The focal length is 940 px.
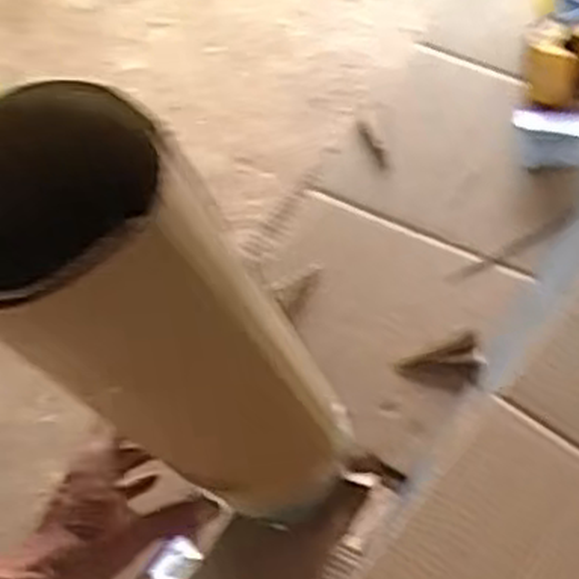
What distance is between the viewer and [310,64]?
205.9cm

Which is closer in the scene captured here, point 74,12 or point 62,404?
point 62,404

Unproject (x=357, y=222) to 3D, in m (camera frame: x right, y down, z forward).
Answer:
(0.064, -0.062, 0.879)

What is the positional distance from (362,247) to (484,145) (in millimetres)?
152

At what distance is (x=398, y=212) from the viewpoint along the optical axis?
0.893 meters

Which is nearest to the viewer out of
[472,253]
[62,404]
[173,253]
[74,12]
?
[173,253]

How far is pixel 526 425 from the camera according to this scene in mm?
728

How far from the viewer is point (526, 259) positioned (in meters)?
0.813

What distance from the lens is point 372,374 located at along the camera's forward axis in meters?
0.799

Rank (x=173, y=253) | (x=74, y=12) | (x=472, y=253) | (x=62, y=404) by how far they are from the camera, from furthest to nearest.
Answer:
(x=74, y=12)
(x=62, y=404)
(x=472, y=253)
(x=173, y=253)

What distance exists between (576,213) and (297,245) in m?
0.260

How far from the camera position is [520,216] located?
0.857 m

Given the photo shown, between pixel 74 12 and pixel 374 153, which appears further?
pixel 74 12

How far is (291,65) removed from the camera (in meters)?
2.088

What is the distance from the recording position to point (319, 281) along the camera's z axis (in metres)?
0.854

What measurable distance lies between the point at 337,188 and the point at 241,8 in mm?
1363

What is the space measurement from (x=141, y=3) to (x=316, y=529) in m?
1.845

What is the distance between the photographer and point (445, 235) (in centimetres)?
88.0

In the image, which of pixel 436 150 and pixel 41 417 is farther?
pixel 41 417

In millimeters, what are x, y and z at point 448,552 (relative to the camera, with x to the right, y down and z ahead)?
(119, 198, 689)

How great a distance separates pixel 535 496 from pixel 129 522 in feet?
0.987

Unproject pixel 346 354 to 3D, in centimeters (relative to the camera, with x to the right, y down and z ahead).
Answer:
(5.0, 5.6, 81.3)

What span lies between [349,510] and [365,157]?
0.337 meters
